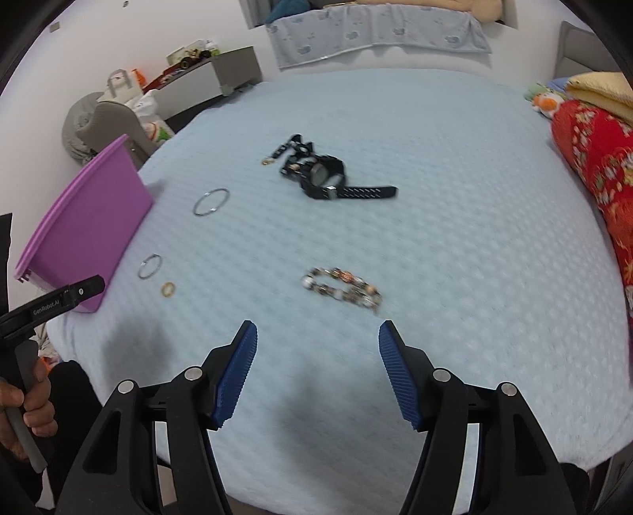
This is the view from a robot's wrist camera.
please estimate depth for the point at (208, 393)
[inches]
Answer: Approximately 2.7 in.
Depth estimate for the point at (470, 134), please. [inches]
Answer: The camera is 15.0 in from the point at (470, 134).
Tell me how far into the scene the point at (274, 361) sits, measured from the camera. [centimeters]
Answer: Somewhere near 20.9 cm.
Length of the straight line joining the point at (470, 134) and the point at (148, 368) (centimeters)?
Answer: They're about 68.7 cm apart.
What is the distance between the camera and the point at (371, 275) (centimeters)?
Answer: I'd estimate 24.2 cm.
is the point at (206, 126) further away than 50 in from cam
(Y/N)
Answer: N
